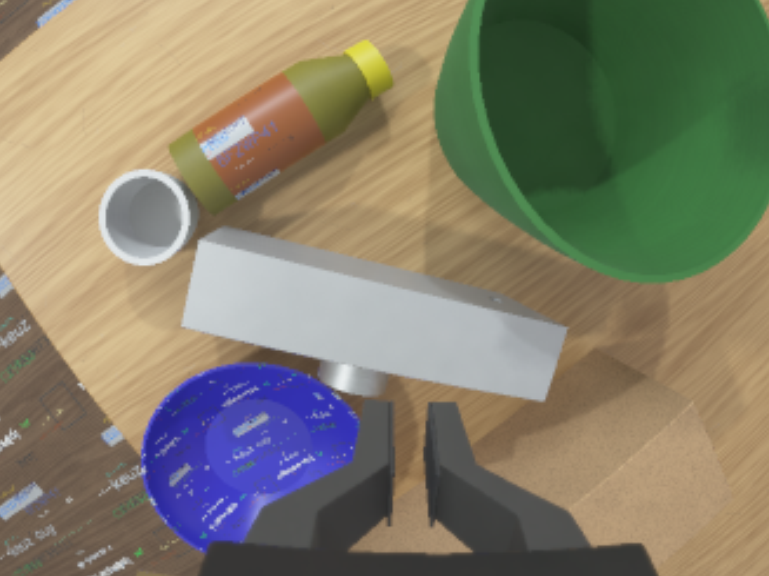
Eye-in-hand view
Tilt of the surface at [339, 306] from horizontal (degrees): 0°
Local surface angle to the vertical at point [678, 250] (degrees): 6°
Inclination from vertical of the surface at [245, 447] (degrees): 90°
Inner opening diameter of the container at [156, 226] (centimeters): 4 centimeters
